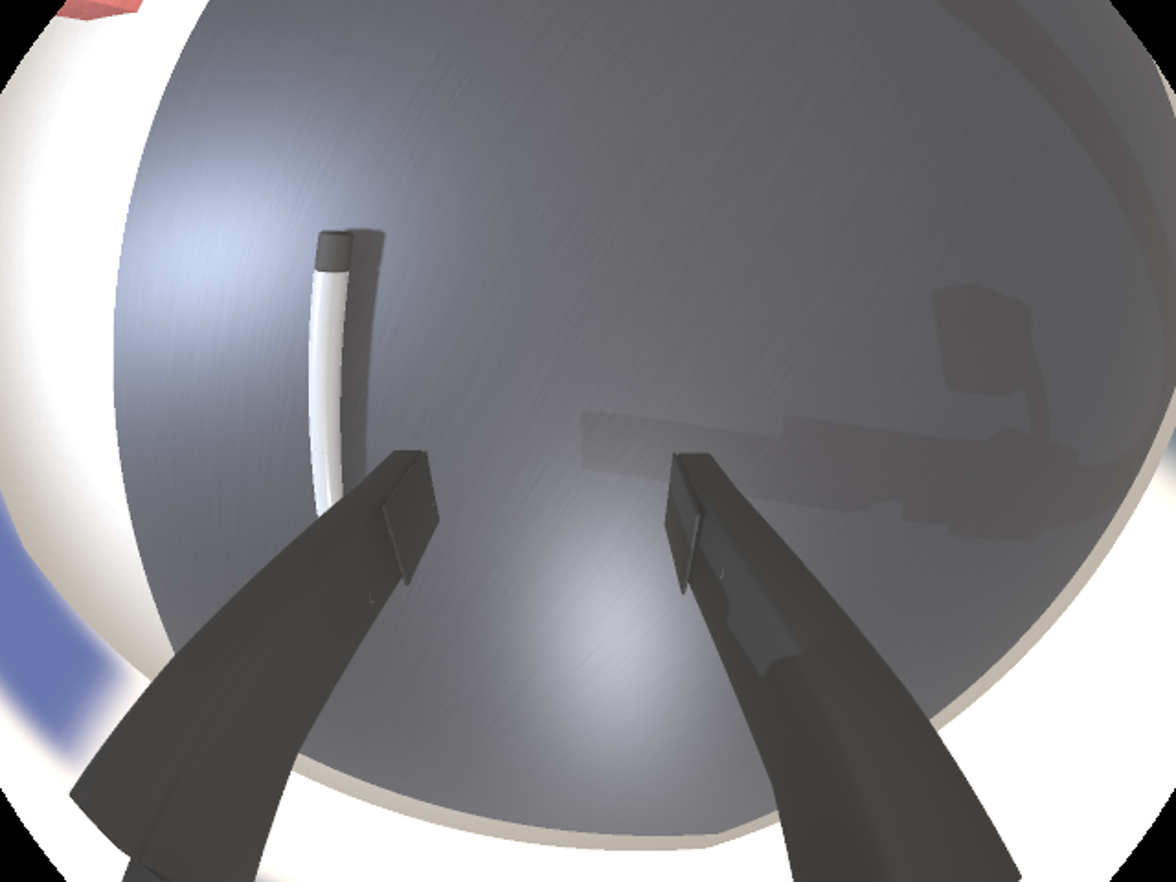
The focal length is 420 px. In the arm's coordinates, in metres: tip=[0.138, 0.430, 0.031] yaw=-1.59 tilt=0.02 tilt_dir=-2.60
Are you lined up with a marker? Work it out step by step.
Marker: pixel (327, 362)
Going straight down, the gripper lands at: (557, 420)
Error right in the picture ≈ -0.083 m
Error up in the picture ≈ 0.028 m
Picture right, in the arm's axes = (cos(yaw), sin(yaw)) = (cos(-1.59), sin(-1.59)) = (-0.019, -1.000)
Picture up, in the arm's axes = (-sin(yaw), cos(yaw)) = (1.000, -0.019)
Move = error right · picture right + error up · picture up = -0.083 · (-0.019, -1.000) + 0.028 · (1.000, -0.019) = (0.030, 0.082) m
Goal = tip + move = (0.138, 0.430) + (0.030, 0.082) = (0.168, 0.512) m
Distance to move = √(0.030² + 0.082²) = 0.087 m
Lined up (within 0.02 m)? 0.087 ≥ 0.02, so no
